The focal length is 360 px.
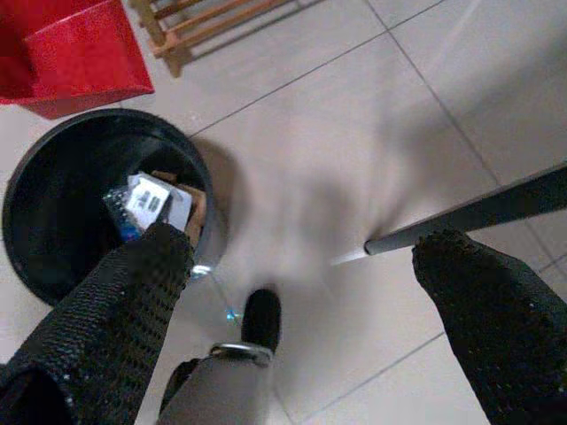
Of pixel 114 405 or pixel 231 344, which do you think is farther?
pixel 231 344

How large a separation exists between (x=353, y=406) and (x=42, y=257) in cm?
53.0

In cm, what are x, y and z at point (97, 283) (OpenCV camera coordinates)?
(-3.5, 1.4, 6.7)

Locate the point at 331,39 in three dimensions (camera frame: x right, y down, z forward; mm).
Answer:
(96, -322, 679)

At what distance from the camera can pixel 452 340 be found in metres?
0.09

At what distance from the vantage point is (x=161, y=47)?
641 millimetres

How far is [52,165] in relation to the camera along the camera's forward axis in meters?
0.49

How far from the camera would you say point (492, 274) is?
74 mm

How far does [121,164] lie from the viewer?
571 millimetres

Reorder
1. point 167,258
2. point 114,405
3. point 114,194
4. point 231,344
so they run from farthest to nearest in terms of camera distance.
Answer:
1. point 114,194
2. point 231,344
3. point 167,258
4. point 114,405

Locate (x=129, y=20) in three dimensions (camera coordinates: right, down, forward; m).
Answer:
(-0.287, -0.356, 0.678)

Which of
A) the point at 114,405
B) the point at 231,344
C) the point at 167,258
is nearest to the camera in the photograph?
the point at 114,405

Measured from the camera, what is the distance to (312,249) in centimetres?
63.5

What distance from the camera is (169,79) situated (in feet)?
2.19

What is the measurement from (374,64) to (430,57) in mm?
106

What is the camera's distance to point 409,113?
2.156 ft

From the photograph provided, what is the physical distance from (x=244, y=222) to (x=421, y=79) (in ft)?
1.39

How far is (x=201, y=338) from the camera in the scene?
2.033 ft

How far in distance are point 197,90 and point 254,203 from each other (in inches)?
9.33

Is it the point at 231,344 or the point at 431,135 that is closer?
the point at 231,344

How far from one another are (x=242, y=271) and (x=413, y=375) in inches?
13.71

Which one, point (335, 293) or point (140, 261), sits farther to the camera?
point (335, 293)

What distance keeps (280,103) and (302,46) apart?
0.12 m
